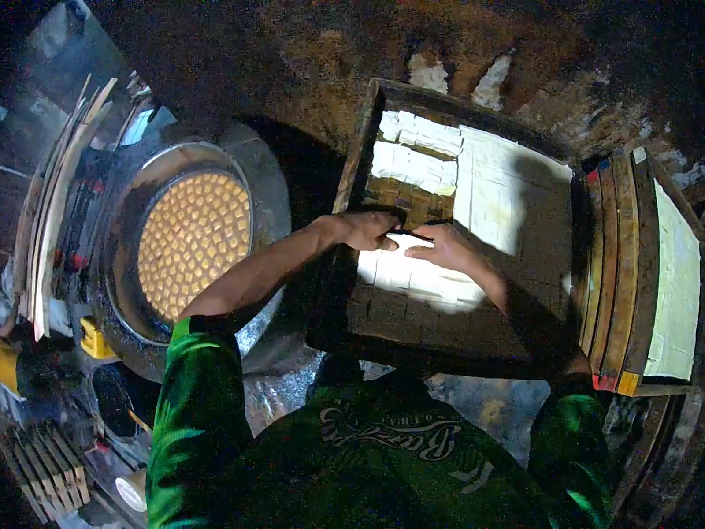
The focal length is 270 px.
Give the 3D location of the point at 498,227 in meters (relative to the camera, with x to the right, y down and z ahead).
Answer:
(0.316, -0.083, 0.527)

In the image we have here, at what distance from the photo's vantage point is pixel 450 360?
0.485m

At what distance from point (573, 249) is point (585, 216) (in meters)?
0.126

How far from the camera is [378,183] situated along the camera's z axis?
55.6 centimetres

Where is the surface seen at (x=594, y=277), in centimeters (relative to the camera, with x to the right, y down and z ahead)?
(65.5, 3.3, 51.6)

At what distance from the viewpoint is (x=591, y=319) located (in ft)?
1.638

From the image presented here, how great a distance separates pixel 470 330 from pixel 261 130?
100.1 cm

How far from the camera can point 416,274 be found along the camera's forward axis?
1.671 feet

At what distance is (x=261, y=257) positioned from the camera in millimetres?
340

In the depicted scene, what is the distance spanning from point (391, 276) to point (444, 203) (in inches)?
8.14

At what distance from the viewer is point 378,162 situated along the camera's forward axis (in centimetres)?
54.0

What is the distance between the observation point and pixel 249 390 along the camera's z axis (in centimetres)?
140.4

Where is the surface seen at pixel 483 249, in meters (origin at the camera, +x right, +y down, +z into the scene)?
(0.279, -0.032, 0.531)

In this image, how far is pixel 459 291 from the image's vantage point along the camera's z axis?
19.84 inches

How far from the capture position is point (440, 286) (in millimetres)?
508
